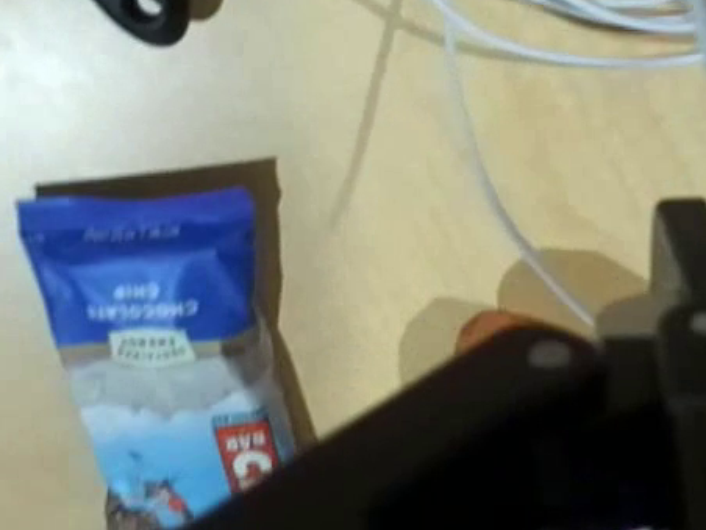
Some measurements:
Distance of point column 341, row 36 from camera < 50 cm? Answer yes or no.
yes

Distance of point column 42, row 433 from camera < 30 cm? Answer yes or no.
no

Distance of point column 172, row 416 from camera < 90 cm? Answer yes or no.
yes

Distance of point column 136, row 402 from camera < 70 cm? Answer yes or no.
yes

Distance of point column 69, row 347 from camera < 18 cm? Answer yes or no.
no

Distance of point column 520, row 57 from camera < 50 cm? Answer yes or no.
yes

